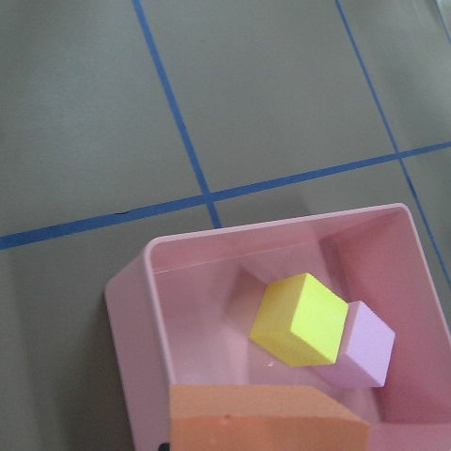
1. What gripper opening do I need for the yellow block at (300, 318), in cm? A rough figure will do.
~8 cm
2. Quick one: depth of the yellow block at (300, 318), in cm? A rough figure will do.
~39 cm
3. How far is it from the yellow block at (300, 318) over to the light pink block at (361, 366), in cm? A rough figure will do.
~9 cm
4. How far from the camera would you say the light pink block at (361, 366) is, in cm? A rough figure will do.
~42 cm
